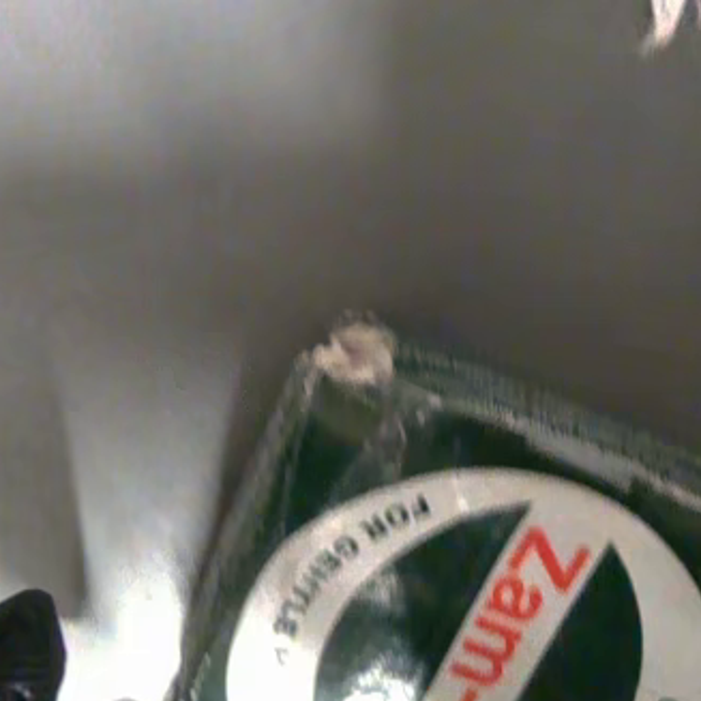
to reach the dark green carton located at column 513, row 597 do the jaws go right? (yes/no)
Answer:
Yes
